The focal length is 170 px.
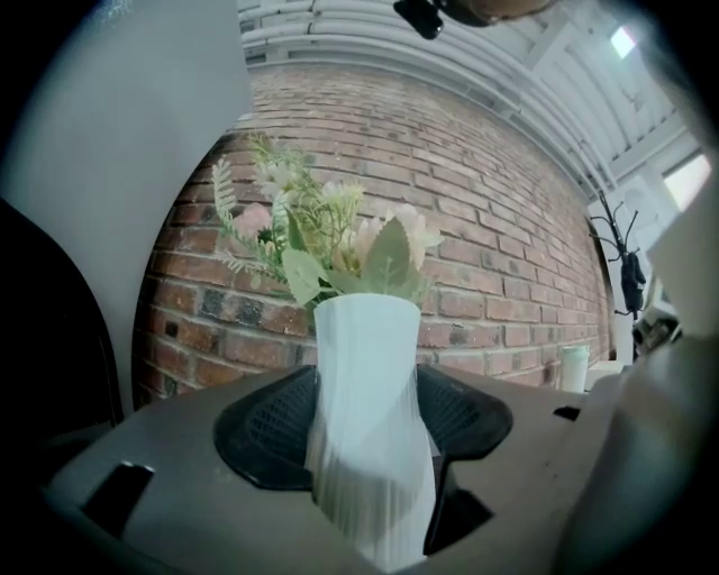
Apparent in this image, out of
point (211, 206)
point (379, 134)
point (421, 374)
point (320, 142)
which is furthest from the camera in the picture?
point (379, 134)

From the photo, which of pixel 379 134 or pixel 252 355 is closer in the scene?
pixel 252 355

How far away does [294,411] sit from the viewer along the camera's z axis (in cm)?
6.5

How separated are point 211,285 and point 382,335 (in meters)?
0.322

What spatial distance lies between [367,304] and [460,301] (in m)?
0.294

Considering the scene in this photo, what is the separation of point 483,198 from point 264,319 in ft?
1.991

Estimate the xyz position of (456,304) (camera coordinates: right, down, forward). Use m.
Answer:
(0.180, 0.037, 0.302)

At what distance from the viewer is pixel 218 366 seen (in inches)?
8.48

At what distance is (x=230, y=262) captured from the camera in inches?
10.10

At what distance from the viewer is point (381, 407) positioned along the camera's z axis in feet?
0.239

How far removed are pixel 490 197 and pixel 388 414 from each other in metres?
0.595

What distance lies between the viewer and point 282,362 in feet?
0.776

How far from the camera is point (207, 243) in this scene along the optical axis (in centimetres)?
25.5

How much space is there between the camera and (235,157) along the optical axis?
30.8cm

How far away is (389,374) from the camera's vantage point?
76 mm

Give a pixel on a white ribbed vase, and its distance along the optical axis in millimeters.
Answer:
(365,370), 75 millimeters

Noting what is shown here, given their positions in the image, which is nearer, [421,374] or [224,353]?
[421,374]

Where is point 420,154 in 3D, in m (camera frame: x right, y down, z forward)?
(0.162, -0.370, 0.392)
